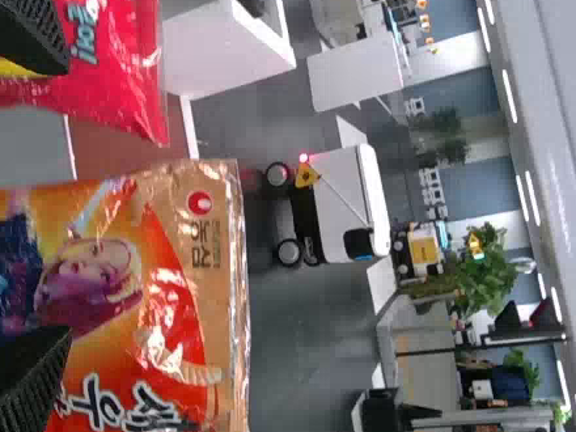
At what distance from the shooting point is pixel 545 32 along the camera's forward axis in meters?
0.219

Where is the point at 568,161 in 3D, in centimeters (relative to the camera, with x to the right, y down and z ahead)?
(11.8, -2.3, 21.8)

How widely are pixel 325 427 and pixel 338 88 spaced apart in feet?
9.966

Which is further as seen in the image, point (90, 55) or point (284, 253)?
point (284, 253)

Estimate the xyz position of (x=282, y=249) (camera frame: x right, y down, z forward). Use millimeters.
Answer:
(-40, 217, 3398)

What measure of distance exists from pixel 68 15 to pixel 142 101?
55mm

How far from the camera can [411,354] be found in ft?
18.865

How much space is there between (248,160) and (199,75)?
109.4 centimetres

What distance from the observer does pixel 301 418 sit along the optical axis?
11.295 ft

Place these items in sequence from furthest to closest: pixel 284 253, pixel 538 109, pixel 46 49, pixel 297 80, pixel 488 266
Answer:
1. pixel 488 266
2. pixel 297 80
3. pixel 284 253
4. pixel 538 109
5. pixel 46 49

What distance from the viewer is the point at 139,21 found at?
0.282 m

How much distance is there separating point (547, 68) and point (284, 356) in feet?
10.824

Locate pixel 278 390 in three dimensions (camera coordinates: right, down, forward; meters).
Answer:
(-0.062, 1.075, 3.207)

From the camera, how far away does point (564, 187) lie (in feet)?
0.716

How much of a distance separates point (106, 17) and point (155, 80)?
0.136ft

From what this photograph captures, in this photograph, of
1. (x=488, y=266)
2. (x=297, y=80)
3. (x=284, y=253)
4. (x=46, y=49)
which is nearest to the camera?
(x=46, y=49)

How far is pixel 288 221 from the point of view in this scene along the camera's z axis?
3.736 meters

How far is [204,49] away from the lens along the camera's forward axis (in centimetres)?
201.2

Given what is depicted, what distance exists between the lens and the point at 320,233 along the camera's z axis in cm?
332.3

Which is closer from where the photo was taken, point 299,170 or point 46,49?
point 46,49

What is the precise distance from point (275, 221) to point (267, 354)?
2.991 ft

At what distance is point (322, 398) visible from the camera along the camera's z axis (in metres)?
3.832
